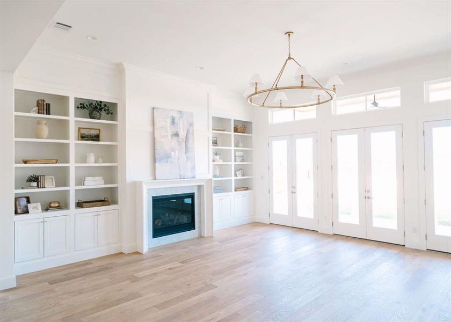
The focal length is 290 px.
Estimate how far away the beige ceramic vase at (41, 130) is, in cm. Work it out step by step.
Opposite edges: (41, 120), (41, 138)
True size ≈ 28.8 cm
Size in pixels = 138 - 120 = 18 px
Distance from the camera = focal length · true size / size in pixels = 290 · 28.8 / 18 = 464.0 cm
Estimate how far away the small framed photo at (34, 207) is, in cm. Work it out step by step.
Opposite edges: (27, 208), (41, 208)
True size ≈ 20.4 cm
Size in pixels = 41 - 27 = 14 px
Distance from the camera = focal length · true size / size in pixels = 290 · 20.4 / 14 = 422.6 cm
